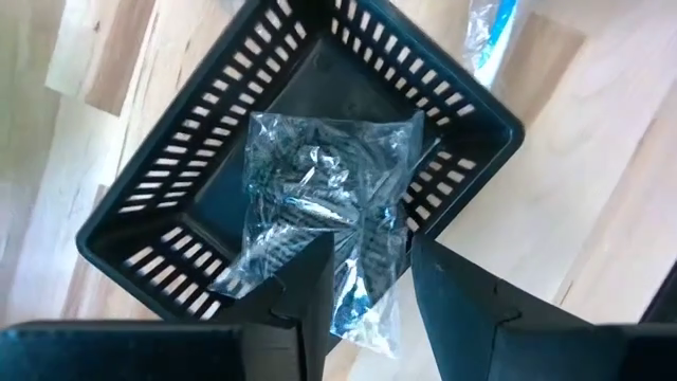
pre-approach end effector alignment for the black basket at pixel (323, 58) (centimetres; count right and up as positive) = (-2, 6)
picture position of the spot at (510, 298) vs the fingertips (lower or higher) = lower
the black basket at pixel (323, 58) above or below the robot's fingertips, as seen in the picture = above
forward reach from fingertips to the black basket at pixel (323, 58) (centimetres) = 9
